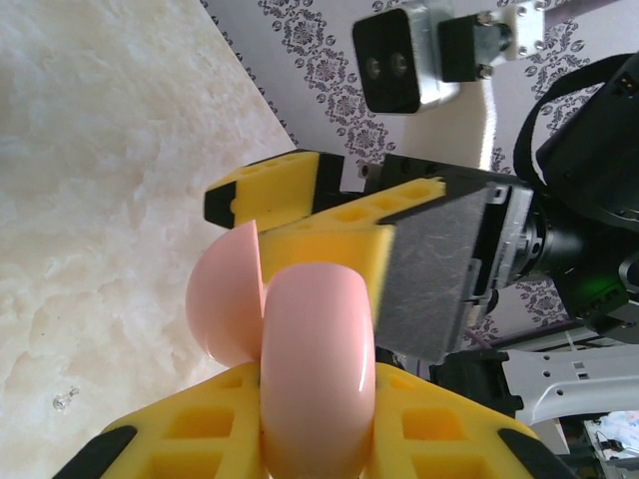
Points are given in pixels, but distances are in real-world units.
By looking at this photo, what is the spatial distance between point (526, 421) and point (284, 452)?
0.387 meters

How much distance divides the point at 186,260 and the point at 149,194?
0.194 feet

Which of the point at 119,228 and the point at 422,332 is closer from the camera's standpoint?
the point at 422,332

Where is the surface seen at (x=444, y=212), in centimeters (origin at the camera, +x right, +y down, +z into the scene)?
(3.8, -0.9, 11.3)

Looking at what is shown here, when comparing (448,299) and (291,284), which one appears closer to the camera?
(291,284)

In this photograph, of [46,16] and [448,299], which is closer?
[448,299]

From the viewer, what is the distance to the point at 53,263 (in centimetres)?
22.4

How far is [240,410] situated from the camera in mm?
72

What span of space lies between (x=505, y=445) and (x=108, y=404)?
0.221 m

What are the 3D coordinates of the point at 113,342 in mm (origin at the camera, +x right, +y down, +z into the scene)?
(-120, 60, 235)

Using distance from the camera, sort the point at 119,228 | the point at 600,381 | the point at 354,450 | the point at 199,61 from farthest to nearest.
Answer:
1. the point at 199,61
2. the point at 600,381
3. the point at 119,228
4. the point at 354,450

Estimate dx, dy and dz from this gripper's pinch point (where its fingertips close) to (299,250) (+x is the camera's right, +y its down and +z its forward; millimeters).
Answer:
(-5, -32, 18)

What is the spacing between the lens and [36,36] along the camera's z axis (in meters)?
0.273

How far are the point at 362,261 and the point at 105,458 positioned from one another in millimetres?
71

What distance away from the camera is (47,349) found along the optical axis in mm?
204

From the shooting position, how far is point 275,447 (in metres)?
0.063

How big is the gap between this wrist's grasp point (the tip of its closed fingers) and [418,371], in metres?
0.371

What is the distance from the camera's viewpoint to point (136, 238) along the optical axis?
27.9 cm

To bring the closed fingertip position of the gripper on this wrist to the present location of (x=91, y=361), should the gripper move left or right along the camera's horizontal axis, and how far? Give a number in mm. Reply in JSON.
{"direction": "left", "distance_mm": 126}

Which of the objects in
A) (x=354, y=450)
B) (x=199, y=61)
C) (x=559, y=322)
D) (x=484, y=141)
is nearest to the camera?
(x=354, y=450)

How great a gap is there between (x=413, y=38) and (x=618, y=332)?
197mm

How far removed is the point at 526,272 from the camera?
0.201m

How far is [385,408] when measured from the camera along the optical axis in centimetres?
7.5

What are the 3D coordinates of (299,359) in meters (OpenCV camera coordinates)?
(-0.002, 0.018, 0.062)

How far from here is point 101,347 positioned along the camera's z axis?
0.748 feet

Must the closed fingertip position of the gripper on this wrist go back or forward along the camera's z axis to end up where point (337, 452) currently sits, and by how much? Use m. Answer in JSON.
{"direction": "back", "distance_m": 0.032}
